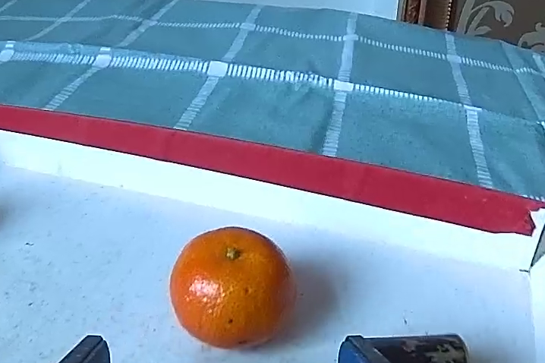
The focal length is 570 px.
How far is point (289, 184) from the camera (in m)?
0.247
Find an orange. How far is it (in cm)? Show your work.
Location: (232, 282)
Edges: (171, 302), (291, 272)
Span in pixels = √((291 − 171)² + (302 − 272)²) = 124 px
Actual span ≈ 4.2 cm
Distance from the camera = focal length × actual span ÷ span in pixels = 570 × 4.2 ÷ 124 = 19.3 cm
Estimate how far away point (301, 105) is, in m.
0.356
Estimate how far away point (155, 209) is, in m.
0.258
